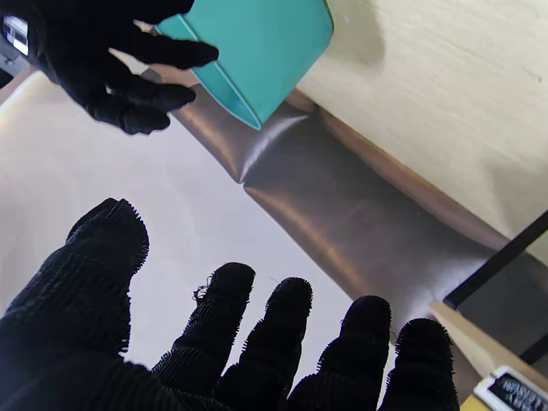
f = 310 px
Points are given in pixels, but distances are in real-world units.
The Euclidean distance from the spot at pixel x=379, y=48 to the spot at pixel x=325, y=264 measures 33.7 cm.
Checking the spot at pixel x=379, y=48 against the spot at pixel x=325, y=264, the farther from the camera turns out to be the spot at pixel x=325, y=264.
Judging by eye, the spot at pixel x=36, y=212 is 69.0 cm from the camera.
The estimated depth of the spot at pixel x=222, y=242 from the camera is 62.1 cm.
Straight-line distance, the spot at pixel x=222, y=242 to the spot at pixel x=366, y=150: 32.2 cm.
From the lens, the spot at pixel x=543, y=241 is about 39.4 cm away.
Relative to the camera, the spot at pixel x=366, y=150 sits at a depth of 60.3 cm.
